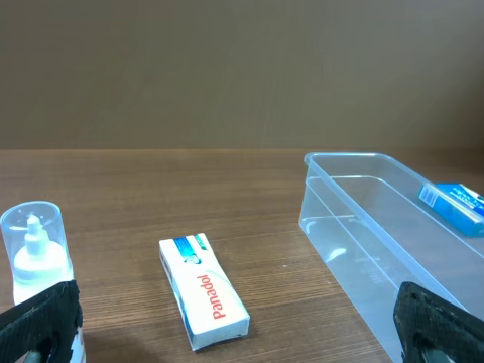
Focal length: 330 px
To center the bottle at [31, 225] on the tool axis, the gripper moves 12 centimeters left and 3 centimeters down.
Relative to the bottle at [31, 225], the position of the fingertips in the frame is lower.
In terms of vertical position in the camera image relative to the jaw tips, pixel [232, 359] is further down.
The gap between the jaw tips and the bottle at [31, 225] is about 15 centimeters.
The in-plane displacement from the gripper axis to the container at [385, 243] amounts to 12 centimeters right and 9 centimeters down.
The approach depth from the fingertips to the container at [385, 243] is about 15 centimeters.
